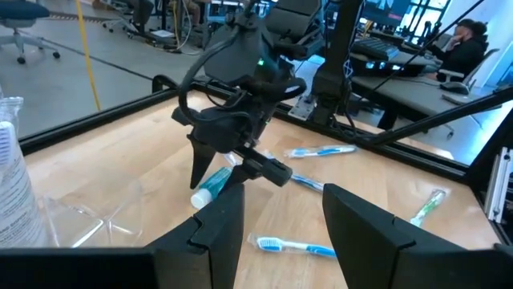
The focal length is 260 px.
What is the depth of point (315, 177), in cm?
48.3
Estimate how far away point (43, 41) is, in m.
3.251
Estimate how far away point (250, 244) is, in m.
0.328
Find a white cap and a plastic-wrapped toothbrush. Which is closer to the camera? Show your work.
White cap: pixel (202, 197), depth ≈ 35.6 cm
Plastic-wrapped toothbrush: pixel (300, 152), depth ≈ 54.1 cm
Compare the depths: 35.6 < 54.1
Answer: white cap
